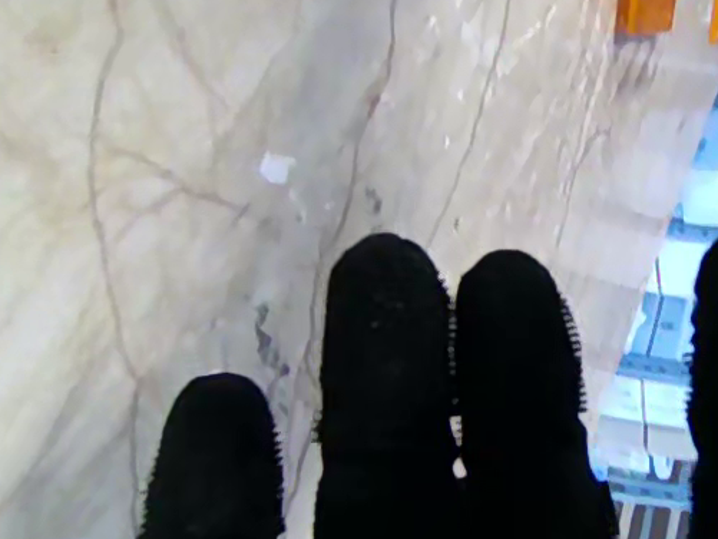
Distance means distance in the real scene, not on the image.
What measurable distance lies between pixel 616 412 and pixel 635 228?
136 millimetres

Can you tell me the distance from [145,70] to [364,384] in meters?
0.080

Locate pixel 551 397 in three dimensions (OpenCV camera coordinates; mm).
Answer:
(30, 20, 120)

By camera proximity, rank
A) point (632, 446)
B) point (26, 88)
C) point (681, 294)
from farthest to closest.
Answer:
point (681, 294), point (632, 446), point (26, 88)

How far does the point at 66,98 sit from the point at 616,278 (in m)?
0.431

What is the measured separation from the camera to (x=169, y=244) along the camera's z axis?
0.572ft

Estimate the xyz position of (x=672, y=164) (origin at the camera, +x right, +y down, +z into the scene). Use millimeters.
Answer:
(257, -88, 611)

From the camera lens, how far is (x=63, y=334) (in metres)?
0.157

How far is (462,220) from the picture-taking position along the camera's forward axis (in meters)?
0.290

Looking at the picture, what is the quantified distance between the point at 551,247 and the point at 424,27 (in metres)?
0.171

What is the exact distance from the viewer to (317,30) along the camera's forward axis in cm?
20.2

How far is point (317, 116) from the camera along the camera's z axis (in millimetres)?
207

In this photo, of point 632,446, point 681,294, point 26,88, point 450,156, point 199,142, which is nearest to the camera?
point 26,88

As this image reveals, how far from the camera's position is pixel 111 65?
6.14 inches

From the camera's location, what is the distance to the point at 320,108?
20.8cm

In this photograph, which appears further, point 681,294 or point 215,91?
point 681,294

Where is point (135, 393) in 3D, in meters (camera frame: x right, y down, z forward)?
(-0.043, 0.026, 0.173)

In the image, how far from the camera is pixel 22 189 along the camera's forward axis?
146mm

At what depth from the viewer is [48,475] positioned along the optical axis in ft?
0.521

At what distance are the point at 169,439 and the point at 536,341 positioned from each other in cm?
5.8

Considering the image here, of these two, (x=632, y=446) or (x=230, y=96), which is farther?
(x=632, y=446)

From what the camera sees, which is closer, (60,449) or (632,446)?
(60,449)

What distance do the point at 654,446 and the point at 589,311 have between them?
0.408ft
